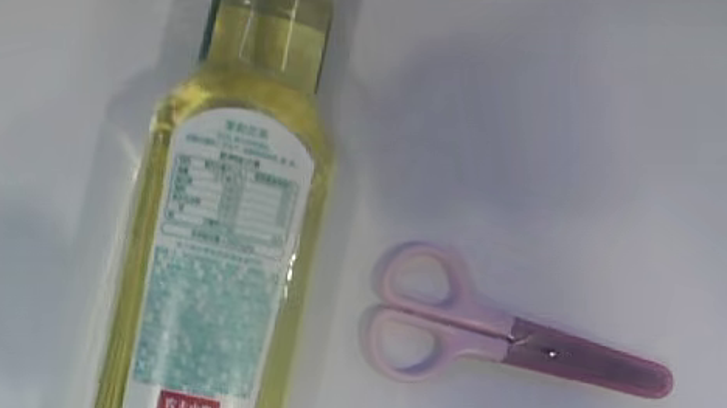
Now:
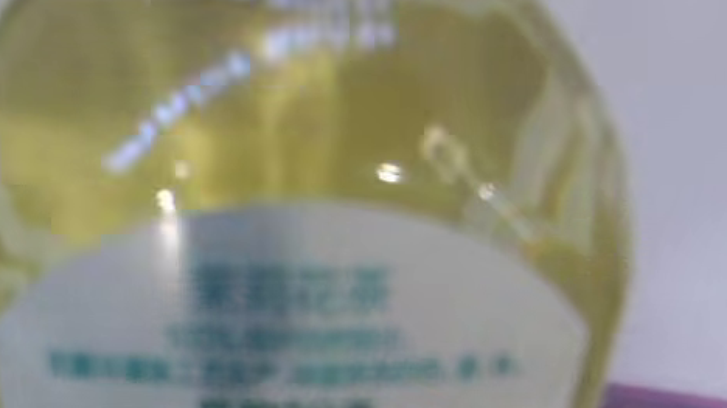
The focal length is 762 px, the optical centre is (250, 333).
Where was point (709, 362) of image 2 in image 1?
[653, 329]
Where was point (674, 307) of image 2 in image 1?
[637, 281]
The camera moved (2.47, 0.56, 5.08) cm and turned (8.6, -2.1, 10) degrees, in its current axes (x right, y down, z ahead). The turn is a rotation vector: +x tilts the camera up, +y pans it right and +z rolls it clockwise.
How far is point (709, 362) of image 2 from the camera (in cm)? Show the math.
In image 1: (653, 329)
Lens distortion: small
With the camera's turn undone = (653, 329) rotated by (-8.6, 2.1, -10) degrees = (694, 370)
Parallax in x = 694 - 709 = -15 px
Pixels from centre = 694 - 250 = 444 px
Depth = (focal length * move right - pixels from centre * move ahead) / parallax = (762 * 2.47 - 444 * 5.08) / (-15) = (1882.14 - 2255.52) / (-15) = -373.38 / (-15) = 24.9 cm
